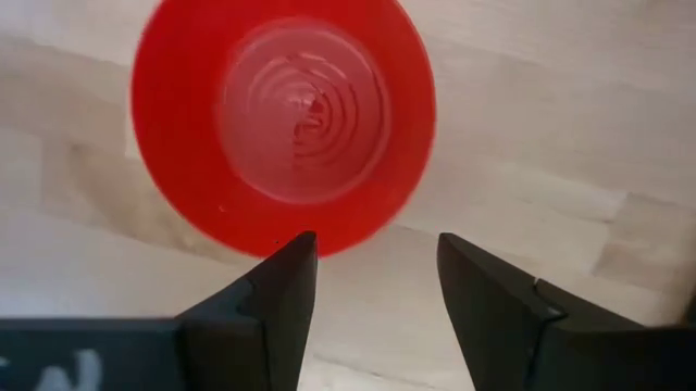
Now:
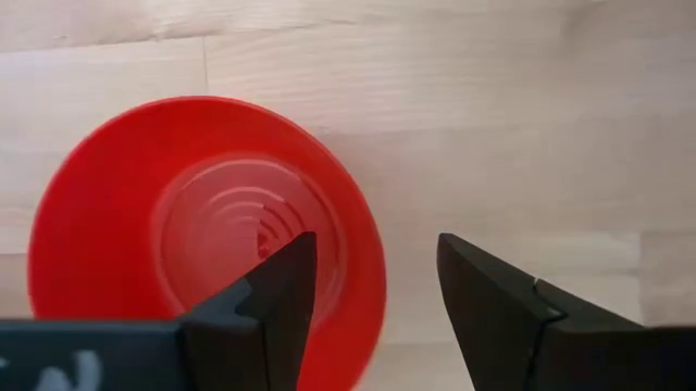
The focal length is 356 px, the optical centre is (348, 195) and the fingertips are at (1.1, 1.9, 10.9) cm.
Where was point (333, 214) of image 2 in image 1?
[386, 105]
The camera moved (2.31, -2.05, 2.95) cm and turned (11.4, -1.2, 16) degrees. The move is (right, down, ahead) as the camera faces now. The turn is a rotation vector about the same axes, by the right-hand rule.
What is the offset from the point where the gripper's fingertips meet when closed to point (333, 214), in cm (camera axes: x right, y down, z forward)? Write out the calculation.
Match in image 1: (386, 105)
Lens distortion: small
Without the rotation = (386, 105) rotated by (-11.4, 1.2, -16) degrees = (376, 169)
Disparity in y = 169 - 214 = -45 px
Pixels from centre = 169 - 195 = -26 px
Depth = (focal length * move down - pixels from centre * move ahead) / disparity = (356 * (-2.05) - (-26) * 2.95) / (-45) = (-729.8 - (-76.7)) / (-45) = -653.1 / (-45) = 14.5 cm
Right of the camera = (x - centre x) * depth / focal length = (333 - 348) * 14.5 / 356 = -0.6 cm
Down from the camera = (y - centre y) * depth / focal length = (214 - 195) * 14.5 / 356 = 0.8 cm
Offset = (right, down, depth) - fingertips = (-0.6, 0.8, 14.5) - (1.1, 1.9, 10.9) = (-1.7, -1.1, 3.6) cm
If I closed now, would that point be between the fingertips? no
